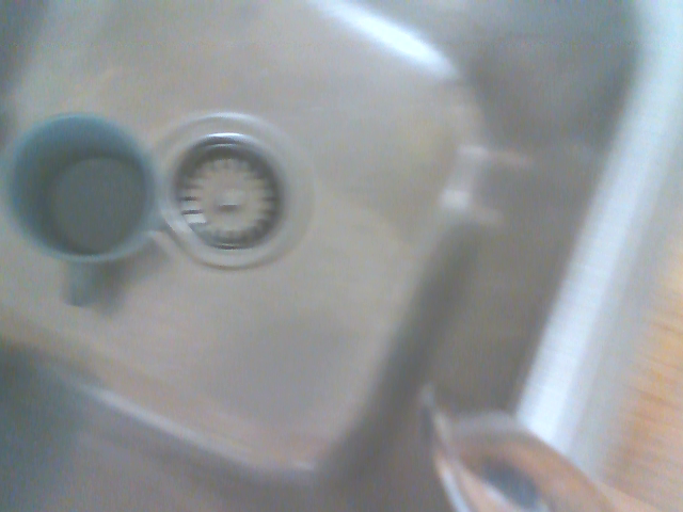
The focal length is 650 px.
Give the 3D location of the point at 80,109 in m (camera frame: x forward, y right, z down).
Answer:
(0.468, -0.188, -0.101)

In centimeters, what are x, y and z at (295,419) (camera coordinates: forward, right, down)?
(48.3, -3.6, 12.7)

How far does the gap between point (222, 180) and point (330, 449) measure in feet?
0.708

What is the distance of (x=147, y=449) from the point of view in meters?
0.472

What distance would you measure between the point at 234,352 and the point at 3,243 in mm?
179

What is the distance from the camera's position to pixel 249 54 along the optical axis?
0.483 m

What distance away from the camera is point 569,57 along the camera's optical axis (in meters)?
0.425

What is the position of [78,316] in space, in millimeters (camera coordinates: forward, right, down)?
(466, -189, 48)

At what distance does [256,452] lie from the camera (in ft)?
1.574

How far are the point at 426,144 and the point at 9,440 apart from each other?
37.2cm

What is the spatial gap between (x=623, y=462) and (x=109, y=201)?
0.438 meters

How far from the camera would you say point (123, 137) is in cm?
41.6

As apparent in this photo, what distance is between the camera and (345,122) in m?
0.491

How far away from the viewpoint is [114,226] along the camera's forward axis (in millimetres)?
463

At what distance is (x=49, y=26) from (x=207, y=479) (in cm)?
34.5

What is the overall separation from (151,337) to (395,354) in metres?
0.181

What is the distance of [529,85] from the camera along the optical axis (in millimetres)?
462

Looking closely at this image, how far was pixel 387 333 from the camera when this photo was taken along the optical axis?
0.493 m
